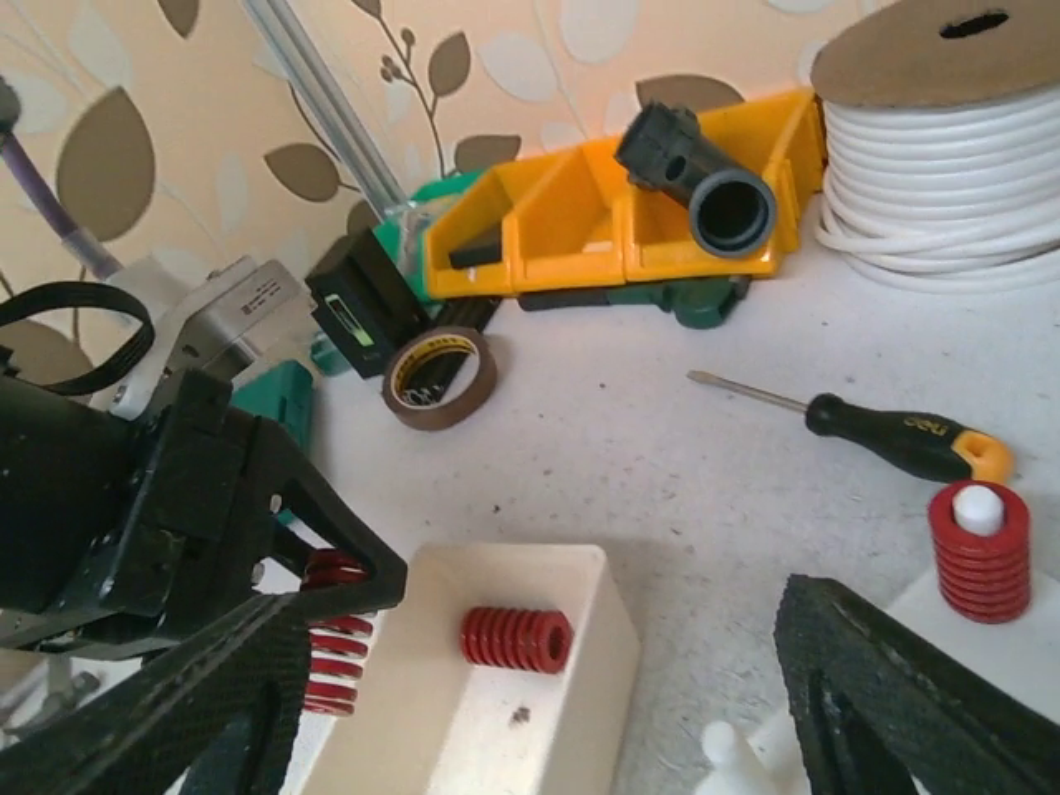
depth of the narrow red spring at pixel x=499, y=636: 32.2 centimetres.
farther from lens, the wider red spring at pixel x=984, y=570 or the screwdriver at pixel x=929, y=446: The screwdriver.
width of the tape roll at pixel x=443, y=340 in scene: 9.7 centimetres.
depth of the tape roll at pixel x=443, y=340: 57.5 centimetres.
